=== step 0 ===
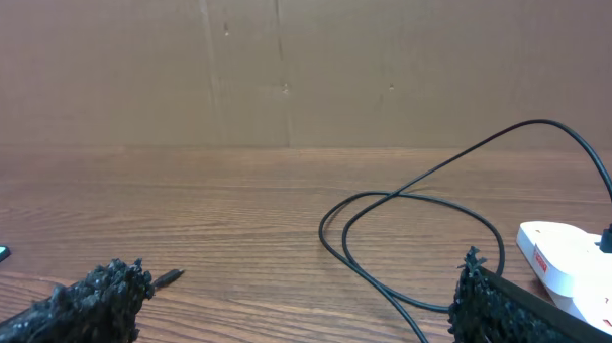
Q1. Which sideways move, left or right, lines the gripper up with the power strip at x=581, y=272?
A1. right

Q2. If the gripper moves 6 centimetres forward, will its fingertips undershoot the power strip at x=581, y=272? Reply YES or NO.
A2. YES

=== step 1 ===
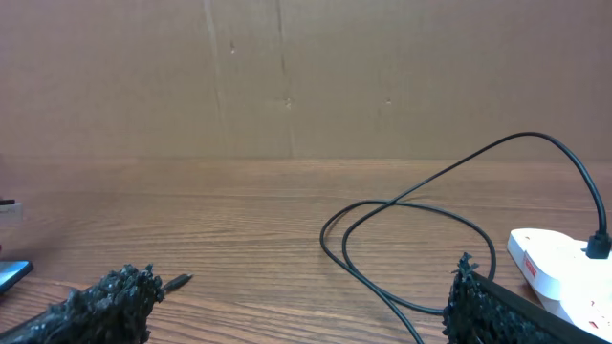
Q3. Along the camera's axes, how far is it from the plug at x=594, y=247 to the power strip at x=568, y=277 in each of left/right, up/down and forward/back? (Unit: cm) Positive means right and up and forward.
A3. (-2.4, -2.4, -0.3)

